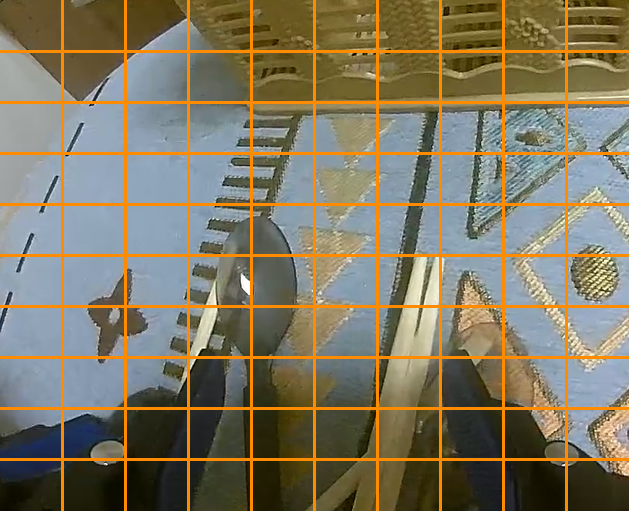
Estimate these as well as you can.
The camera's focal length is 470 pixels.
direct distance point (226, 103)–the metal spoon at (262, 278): 4.3 in
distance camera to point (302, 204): 7.5 in
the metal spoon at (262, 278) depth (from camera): 6.8 in
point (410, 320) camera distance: 6.0 in
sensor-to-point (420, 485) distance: 5.2 in
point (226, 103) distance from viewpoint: 9.2 in
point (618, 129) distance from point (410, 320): 4.4 in
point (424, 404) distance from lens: 5.5 in
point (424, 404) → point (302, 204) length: 3.7 in
